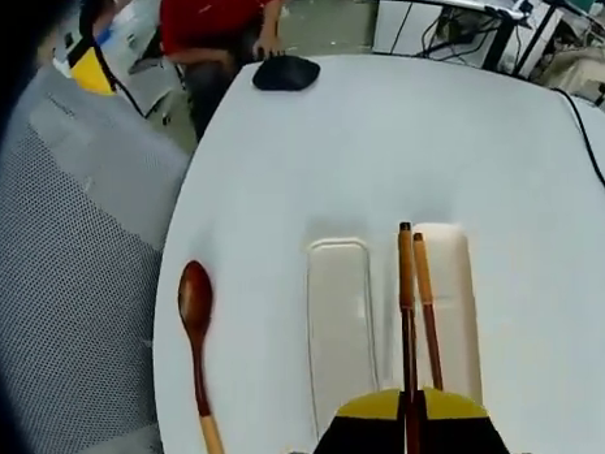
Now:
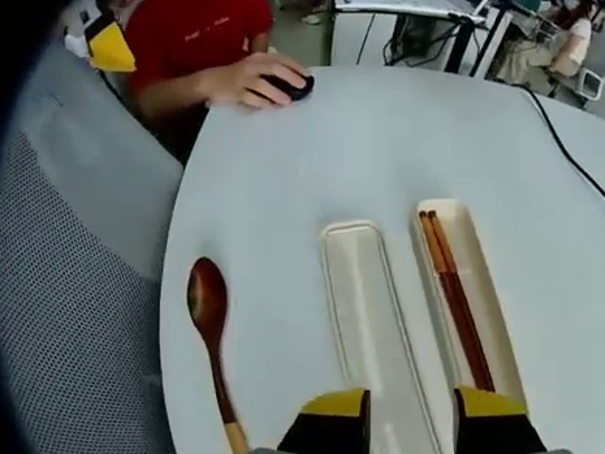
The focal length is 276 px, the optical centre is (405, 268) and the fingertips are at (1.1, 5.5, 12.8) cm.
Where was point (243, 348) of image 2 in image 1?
[224, 347]
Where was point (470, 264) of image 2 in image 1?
[457, 300]
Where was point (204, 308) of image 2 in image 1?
[191, 308]
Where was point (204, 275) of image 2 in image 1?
[193, 277]
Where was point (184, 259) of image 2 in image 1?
[179, 256]
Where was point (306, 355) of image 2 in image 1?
[278, 365]
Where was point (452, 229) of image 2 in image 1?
[442, 258]
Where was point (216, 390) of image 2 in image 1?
[195, 384]
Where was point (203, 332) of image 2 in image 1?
[189, 329]
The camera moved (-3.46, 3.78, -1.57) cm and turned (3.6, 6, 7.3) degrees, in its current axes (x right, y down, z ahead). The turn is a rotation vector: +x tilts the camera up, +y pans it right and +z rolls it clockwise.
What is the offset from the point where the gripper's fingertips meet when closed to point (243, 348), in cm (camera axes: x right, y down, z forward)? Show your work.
Match in image 1: (224, 347)
Lens distortion: too large to triangulate
Estimated depth ≈ 18.1 cm
Right of the camera ≈ -12.6 cm
Down from the camera ≈ 6.2 cm
Offset = (right, down, depth) − fingertips = (-12.6, 6.2, 18.1) − (1.1, 5.5, 12.8) = (-13.7, 0.7, 5.3) cm
Would closing now pinch that exact spot? no
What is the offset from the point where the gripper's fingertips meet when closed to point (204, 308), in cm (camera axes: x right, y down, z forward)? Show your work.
Match in image 1: (191, 308)
Lens distortion: too large to triangulate
Estimated depth ≈ 17.3 cm
Right of the camera ≈ -15.8 cm
Down from the camera ≈ 3.2 cm
Offset = (right, down, depth) − fingertips = (-15.8, 3.2, 17.3) − (1.1, 5.5, 12.8) = (-16.9, -2.3, 4.5) cm
Would closing now pinch that exact spot? no
